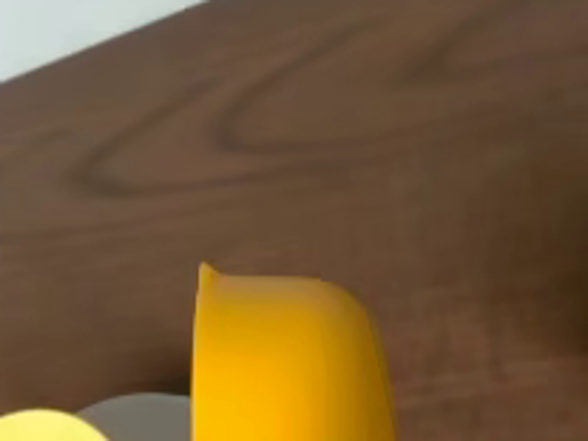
Between the surface at column 35, row 192 and the surface at column 586, row 226, the one that lies farther from the camera is the surface at column 35, row 192.
From the lens, the surface at column 208, row 9 is about 54 centimetres away.
Compared with the surface at column 526, row 419, the surface at column 294, row 183 is farther from the lens by 11 centimetres.
From the viewpoint of this photo, the surface at column 191, row 246 is 45 centimetres away.
In this image, the depth of the surface at column 308, row 7 is roughly 50 centimetres.
